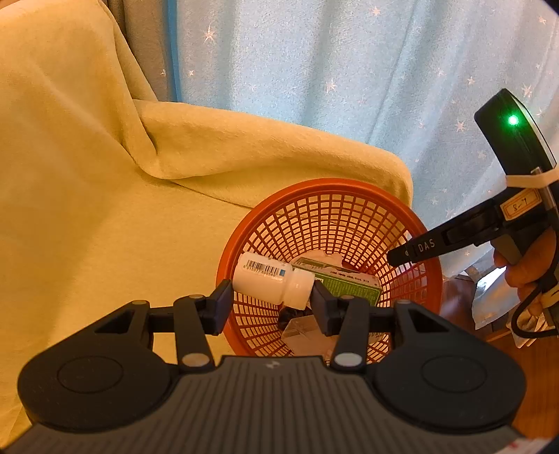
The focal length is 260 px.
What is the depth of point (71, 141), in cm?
30.7
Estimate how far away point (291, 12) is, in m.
0.361
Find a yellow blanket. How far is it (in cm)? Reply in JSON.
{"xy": [96, 232], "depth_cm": 42.0}
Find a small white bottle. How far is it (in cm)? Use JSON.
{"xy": [272, 281], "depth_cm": 13.5}
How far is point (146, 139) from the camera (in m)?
0.473
